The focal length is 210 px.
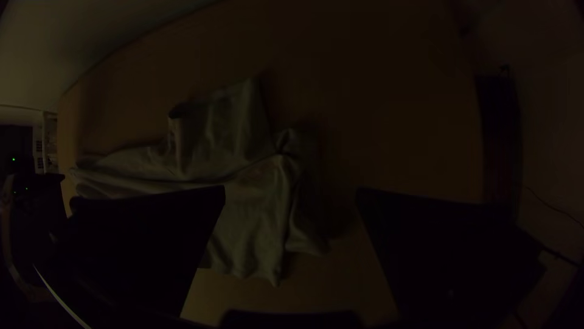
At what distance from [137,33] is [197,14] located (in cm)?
17.9

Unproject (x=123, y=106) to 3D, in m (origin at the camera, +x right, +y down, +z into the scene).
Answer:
(-0.340, -0.065, 0.322)

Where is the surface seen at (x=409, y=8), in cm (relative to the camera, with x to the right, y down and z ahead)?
(19.0, -20.8, 24.6)

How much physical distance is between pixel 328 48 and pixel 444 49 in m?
0.190

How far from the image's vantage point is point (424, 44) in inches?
9.57

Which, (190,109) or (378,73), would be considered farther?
(190,109)

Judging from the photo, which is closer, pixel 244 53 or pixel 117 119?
pixel 244 53

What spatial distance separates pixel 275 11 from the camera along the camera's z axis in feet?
0.913

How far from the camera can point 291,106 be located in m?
0.272

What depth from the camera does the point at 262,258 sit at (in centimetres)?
27.4

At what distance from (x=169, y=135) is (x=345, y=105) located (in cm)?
26.1

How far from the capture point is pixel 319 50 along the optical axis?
0.267 metres

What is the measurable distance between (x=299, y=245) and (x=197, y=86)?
0.278m

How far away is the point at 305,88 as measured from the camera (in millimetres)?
270

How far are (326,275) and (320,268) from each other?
0.053ft

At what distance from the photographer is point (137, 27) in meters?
0.309

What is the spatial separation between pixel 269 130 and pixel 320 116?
2.68 inches

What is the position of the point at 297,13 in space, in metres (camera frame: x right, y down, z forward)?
(0.009, -0.189, 0.273)

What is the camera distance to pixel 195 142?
291mm

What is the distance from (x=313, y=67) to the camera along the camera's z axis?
0.268 meters

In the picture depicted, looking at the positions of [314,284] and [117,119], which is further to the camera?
[117,119]
